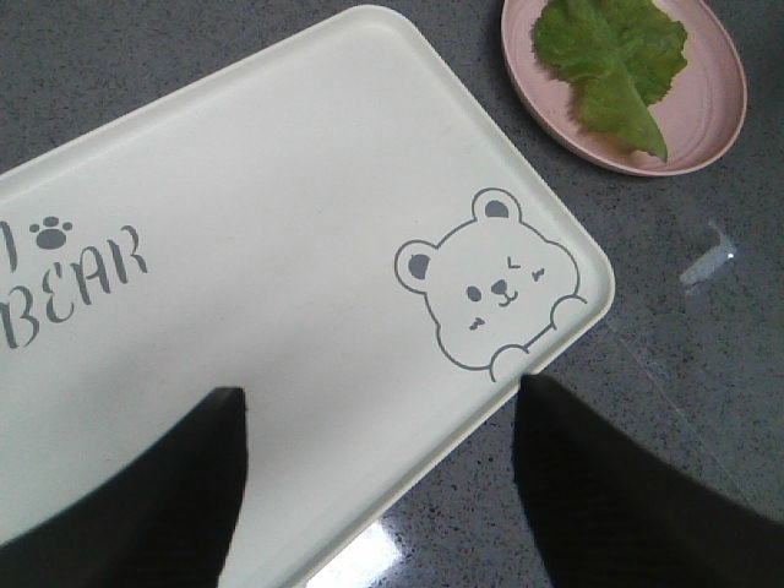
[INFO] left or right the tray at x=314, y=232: left
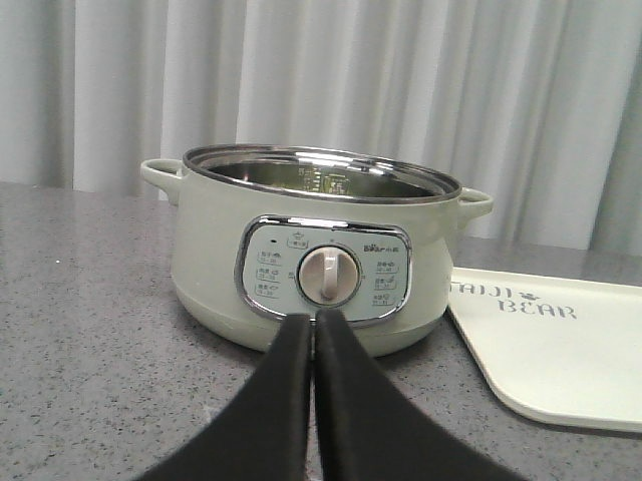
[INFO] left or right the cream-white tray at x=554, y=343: right
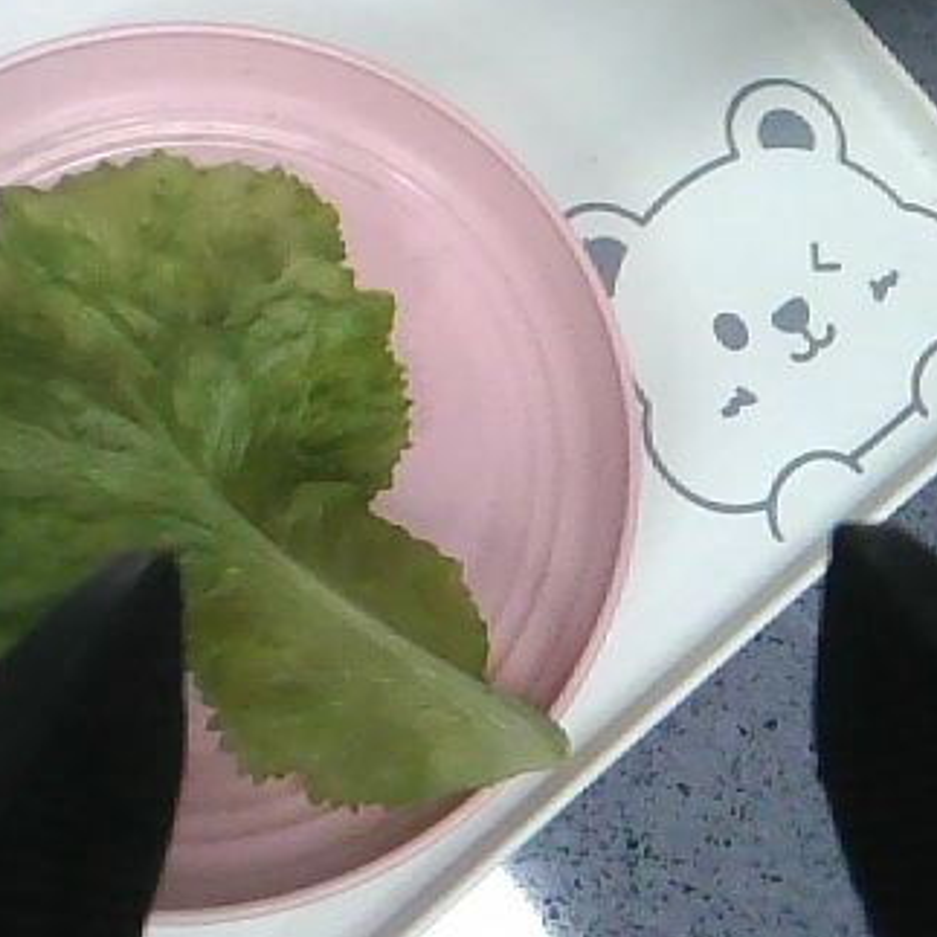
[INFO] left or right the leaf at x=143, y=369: left
